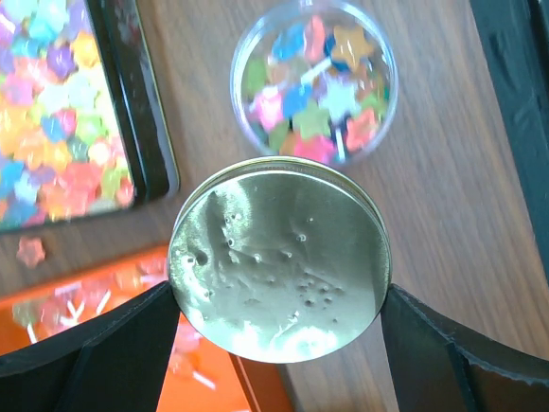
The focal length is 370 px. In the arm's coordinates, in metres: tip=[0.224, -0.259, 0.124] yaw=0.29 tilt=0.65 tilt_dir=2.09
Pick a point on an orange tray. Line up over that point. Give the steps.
Orange tray: at (196, 405)
Spot straight below the gripper: (280, 291)
Error right in the picture: about -0.093 m
Error up in the picture: about -0.145 m
Picture right, in the arm's axes = (cos(yaw), sin(yaw)) = (cos(0.29), sin(0.29)) = (0.958, 0.286)
Picture up, in the arm's axes = (-sin(yaw), cos(yaw)) = (-0.286, 0.958)
Move = error right * picture right + error up * picture up = -0.093 * (0.958, 0.286) + (-0.145) * (-0.286, 0.958) = (-0.048, -0.166) m
New position = tip + move = (0.224, -0.259) + (-0.048, -0.166) = (0.176, -0.425) m
Length of the move = sqrt((-0.048)^2 + (-0.166)^2) = 0.173 m
Already lined up (within 0.02 m)? 0.173 >= 0.02, so no
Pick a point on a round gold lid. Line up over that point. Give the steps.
Round gold lid: at (280, 260)
Spot straight below the gripper: (280, 291)
Error right in the picture: about 0.006 m
Error up in the picture: about 0.019 m
Picture right, in the arm's axes = (cos(yaw), sin(yaw)) = (cos(0.29), sin(0.29)) = (0.958, 0.286)
Picture up, in the arm's axes = (-sin(yaw), cos(yaw)) = (-0.286, 0.958)
Move = error right * picture right + error up * picture up = 0.006 * (0.958, 0.286) + 0.019 * (-0.286, 0.958) = (0.000, 0.020) m
New position = tip + move = (0.224, -0.259) + (0.000, 0.020) = (0.224, -0.239) m
Length of the move = sqrt(0.000^2 + 0.020^2) = 0.02000 m
Already lined up (within 0.02 m)? 0.02000 >= 0.02, so no
